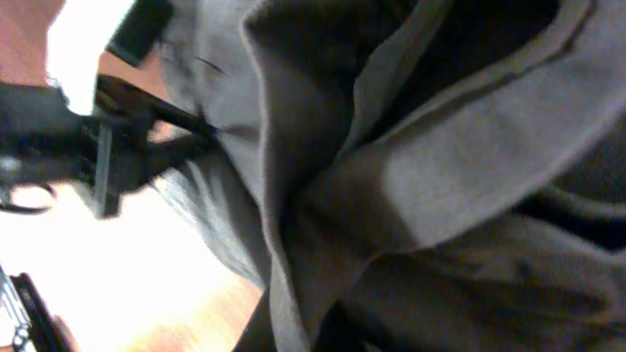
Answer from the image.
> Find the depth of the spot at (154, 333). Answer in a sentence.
Along the camera's viewing axis, the spot at (154, 333) is 33.8 centimeters out.
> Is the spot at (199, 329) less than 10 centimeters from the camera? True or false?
False
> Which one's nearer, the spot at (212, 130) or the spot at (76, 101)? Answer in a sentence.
Looking at the spot at (212, 130) and the spot at (76, 101), what sits nearer the lens is the spot at (76, 101).
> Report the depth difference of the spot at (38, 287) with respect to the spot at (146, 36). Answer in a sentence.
The camera's distance to the spot at (38, 287) is greater than its distance to the spot at (146, 36) by 29.9 centimeters.
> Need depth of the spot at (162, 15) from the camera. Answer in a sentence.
The spot at (162, 15) is at a depth of 18.7 centimeters.
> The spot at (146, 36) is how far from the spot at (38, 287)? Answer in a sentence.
distance from the spot at (38, 287) to the spot at (146, 36) is roughly 49.0 centimeters
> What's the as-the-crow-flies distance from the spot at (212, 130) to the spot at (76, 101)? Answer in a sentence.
The estimated distance from the spot at (76, 101) to the spot at (212, 130) is 9.3 centimeters.
